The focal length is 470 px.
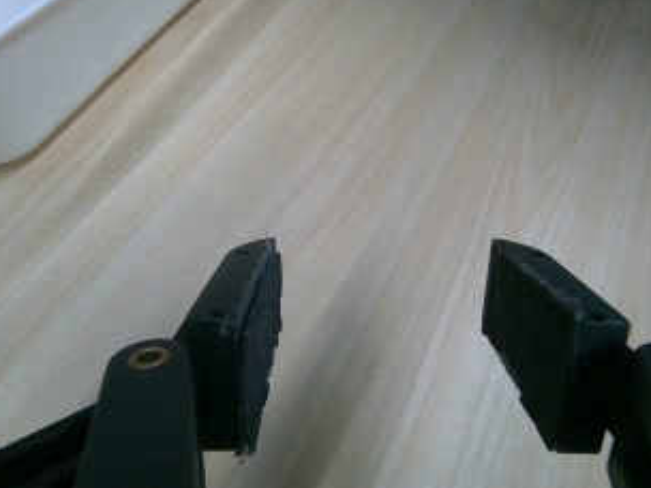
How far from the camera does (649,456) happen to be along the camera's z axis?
59 millimetres

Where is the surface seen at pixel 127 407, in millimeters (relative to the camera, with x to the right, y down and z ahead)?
(-25, 20, 58)

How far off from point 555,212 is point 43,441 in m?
0.194

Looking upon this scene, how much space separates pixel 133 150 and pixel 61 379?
85 mm

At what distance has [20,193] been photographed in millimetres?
162

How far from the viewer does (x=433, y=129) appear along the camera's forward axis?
0.206m

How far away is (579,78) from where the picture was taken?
0.240 metres

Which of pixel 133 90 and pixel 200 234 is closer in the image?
pixel 200 234

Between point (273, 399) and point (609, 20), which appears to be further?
point (609, 20)

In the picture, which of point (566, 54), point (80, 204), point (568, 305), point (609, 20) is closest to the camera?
point (568, 305)

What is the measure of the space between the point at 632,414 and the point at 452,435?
0.297 ft

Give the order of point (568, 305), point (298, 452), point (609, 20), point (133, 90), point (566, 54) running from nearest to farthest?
point (568, 305) → point (298, 452) → point (133, 90) → point (566, 54) → point (609, 20)

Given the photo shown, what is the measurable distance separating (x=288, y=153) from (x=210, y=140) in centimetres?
3.0

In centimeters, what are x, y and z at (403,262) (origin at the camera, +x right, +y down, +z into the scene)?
(2.9, 0.7, 17.3)

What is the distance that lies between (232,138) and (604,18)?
9.43 inches

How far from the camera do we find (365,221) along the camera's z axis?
0.179m

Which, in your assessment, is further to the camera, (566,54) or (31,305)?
(566,54)

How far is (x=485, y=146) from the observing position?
0.206 metres

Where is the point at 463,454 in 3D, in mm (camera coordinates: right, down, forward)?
(44, 67, 145)

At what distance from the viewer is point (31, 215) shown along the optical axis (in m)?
0.159

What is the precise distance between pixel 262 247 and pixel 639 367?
6.9cm

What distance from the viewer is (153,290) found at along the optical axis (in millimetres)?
154

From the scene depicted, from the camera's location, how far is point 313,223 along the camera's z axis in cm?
17.5
